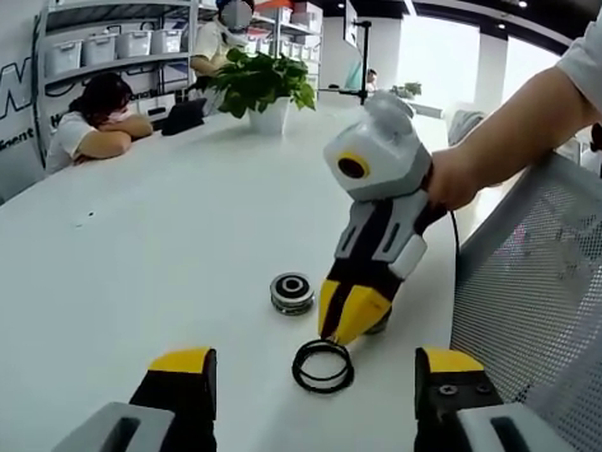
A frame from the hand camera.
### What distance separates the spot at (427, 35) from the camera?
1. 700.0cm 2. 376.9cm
2. 376.9cm

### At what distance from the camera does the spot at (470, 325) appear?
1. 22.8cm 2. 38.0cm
1. 22.8cm

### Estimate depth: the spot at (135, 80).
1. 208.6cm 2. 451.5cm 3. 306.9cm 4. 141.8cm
1. 208.6cm

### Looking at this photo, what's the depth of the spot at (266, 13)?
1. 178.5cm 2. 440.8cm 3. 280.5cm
3. 280.5cm

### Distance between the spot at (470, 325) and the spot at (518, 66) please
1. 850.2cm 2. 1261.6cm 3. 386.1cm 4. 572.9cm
4. 572.9cm

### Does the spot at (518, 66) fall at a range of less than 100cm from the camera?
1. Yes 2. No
2. No

